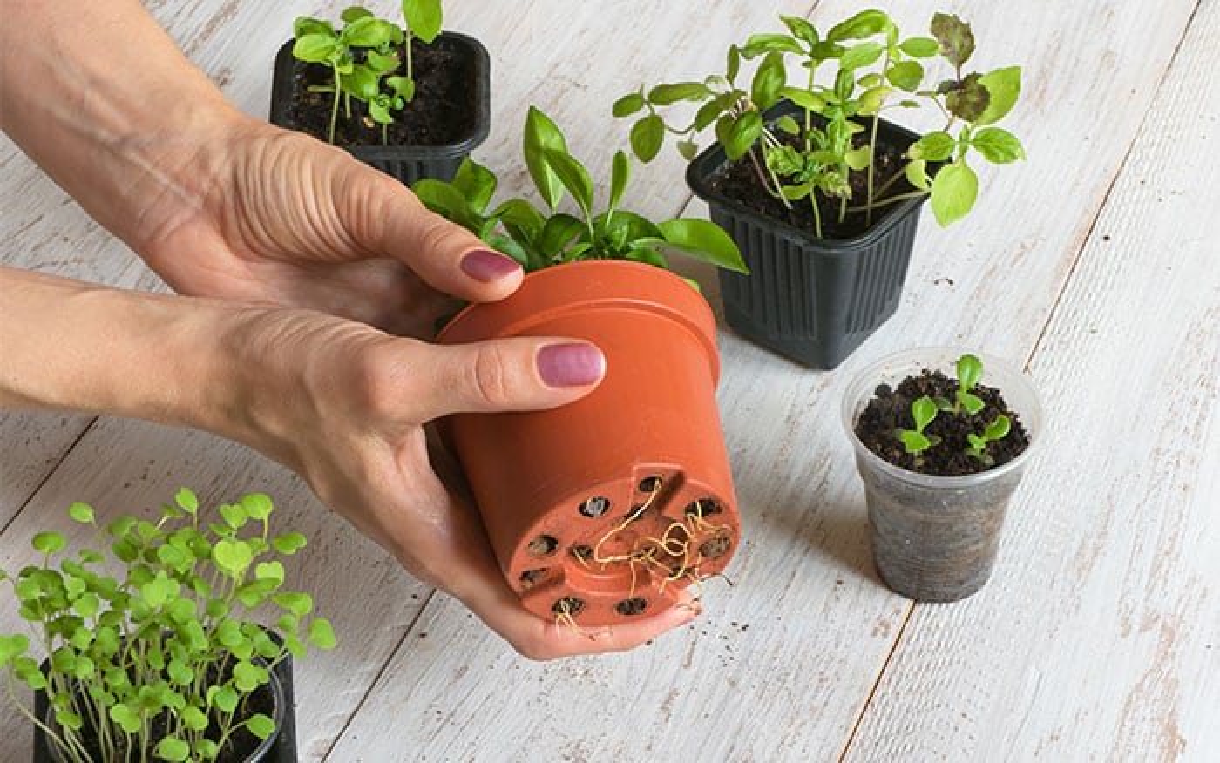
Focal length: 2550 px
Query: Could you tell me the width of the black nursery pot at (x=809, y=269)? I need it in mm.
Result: Just about 87mm.
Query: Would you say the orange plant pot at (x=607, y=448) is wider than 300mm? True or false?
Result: false
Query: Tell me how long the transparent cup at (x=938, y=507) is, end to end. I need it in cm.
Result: About 8.4cm, I think.
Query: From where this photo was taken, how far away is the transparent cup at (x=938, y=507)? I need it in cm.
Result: Its depth is about 83.4cm.
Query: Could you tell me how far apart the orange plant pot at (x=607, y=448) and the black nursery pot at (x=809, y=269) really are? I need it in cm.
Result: Approximately 19.2cm.
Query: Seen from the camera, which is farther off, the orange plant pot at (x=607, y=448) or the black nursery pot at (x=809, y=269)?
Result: The black nursery pot is further.
